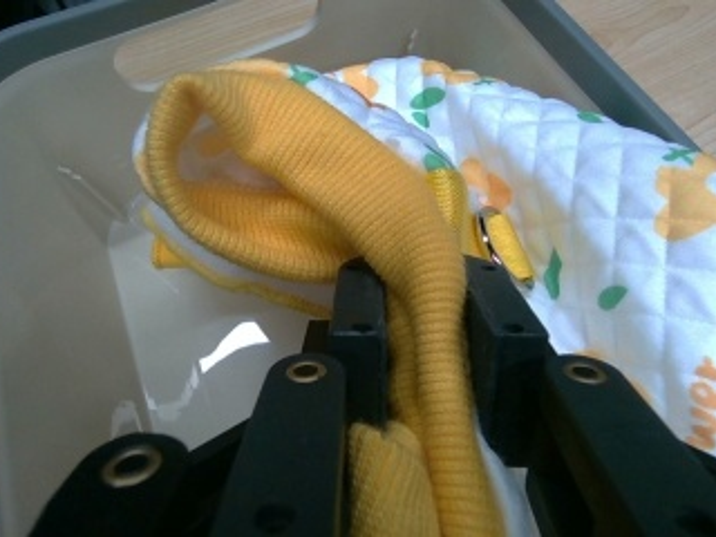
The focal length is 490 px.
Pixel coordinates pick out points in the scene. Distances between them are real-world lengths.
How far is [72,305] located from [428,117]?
0.464ft

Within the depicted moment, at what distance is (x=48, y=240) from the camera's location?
0.177 metres

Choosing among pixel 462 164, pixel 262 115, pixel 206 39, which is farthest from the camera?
pixel 206 39

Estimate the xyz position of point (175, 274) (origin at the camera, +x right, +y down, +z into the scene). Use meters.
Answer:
(-0.079, 0.002, 0.213)

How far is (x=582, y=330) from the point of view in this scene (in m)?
0.110

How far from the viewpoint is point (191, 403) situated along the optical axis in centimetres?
19.1

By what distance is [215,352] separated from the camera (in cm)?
19.8

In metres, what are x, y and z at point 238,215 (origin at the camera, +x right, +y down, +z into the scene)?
(-0.026, -0.011, 0.105)

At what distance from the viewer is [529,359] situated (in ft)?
0.247

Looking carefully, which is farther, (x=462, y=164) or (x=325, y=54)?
(x=325, y=54)

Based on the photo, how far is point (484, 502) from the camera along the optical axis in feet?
0.243

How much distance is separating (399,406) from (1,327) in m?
0.117

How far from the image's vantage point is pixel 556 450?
0.228 ft

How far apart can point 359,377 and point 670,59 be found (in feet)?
0.886

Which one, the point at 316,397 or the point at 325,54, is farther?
the point at 325,54

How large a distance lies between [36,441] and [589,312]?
0.475 ft

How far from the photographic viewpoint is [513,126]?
13.2 cm
